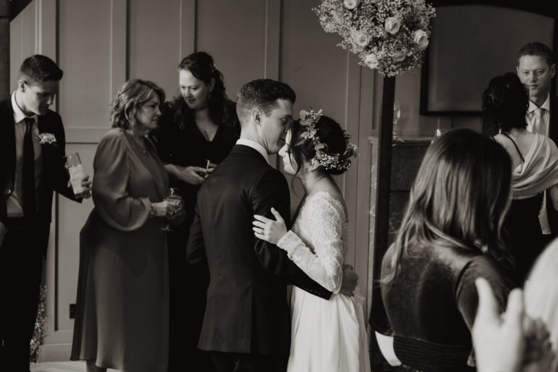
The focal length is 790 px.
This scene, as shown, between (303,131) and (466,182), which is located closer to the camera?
(466,182)

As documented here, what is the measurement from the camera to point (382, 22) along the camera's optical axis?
4103 mm

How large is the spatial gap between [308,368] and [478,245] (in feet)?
4.39

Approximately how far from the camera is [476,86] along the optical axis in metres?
5.85

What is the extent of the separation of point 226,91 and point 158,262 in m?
1.56

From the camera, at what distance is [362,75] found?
226 inches

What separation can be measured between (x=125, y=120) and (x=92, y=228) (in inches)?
24.4

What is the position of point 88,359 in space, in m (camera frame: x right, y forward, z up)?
(-1.04, 4.29, -0.95)

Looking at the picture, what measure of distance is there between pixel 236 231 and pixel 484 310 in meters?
1.83

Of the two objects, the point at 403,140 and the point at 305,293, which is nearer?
the point at 305,293

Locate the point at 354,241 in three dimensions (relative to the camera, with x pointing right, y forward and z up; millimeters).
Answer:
(560, 5798, -411)

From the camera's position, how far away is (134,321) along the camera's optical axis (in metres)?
4.34

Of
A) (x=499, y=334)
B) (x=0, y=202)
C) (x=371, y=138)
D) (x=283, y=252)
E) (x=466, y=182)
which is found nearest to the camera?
(x=499, y=334)

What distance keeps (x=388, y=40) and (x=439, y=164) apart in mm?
2229

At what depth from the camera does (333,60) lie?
5692 mm

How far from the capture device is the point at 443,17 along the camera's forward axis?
5.76 meters

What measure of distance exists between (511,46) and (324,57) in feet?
4.65

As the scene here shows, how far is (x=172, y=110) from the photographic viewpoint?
4659 mm

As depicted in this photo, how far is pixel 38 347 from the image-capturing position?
17.2 ft

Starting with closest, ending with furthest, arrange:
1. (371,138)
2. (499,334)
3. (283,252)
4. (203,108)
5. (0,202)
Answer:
(499,334)
(283,252)
(0,202)
(203,108)
(371,138)

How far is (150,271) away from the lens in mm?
4363

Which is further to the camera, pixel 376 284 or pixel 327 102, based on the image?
pixel 327 102

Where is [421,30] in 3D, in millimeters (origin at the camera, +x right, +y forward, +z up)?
(749, 4131, 813)
